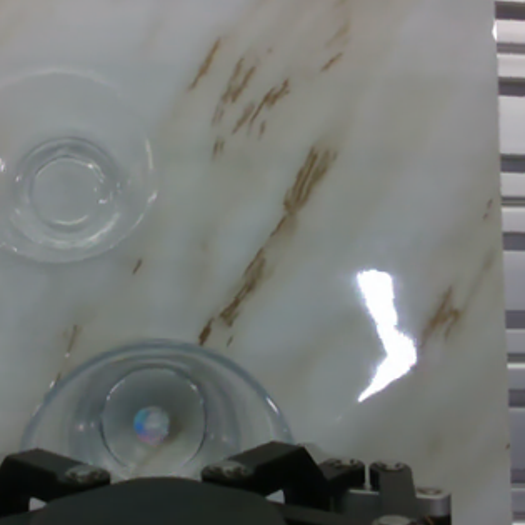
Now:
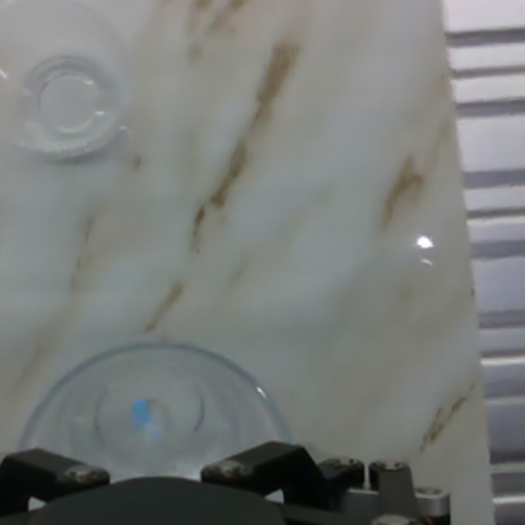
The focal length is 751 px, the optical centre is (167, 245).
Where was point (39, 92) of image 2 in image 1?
[34, 175]
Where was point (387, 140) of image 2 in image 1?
[425, 268]
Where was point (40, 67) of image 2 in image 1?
[39, 147]
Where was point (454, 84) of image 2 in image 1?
[500, 212]
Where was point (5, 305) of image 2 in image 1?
out of view
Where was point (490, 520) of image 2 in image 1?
out of view
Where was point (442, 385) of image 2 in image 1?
out of view
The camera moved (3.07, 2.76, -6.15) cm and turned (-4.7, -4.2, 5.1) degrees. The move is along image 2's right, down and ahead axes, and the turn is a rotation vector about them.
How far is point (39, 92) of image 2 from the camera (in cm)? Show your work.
In image 1: (34, 175)
Lens distortion: small
Corrected for the turn = (34, 175) rotated by (4.7, 4.2, -5.1) degrees = (81, 123)
Shift in x = 81 - 39 = 42 px
Pixels from centre = 81 - 167 = -86 px
Depth = (focal length × move right - pixels from centre × move ahead) / shift = (751 × 3.07 - (-86) × (-6.15)) / 42 = (2305.57 - 528.9) / 42 = 1776.67 / 42 = 42.3 cm
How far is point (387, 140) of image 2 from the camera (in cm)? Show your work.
In image 1: (425, 268)
Lens distortion: small
Corrected for the turn = (425, 268) rotated by (4.7, 4.2, -5.1) degrees = (487, 180)
Shift in x = 487 - 387 = 100 px
Pixels from centre = 487 - 167 = 320 px
Depth = (focal length × move right - pixels from centre × move ahead) / shift = (751 × 3.07 - 320 × (-6.15)) / 100 = (2305.57 - (-1968)) / 100 = 4273.57 / 100 = 42.7 cm
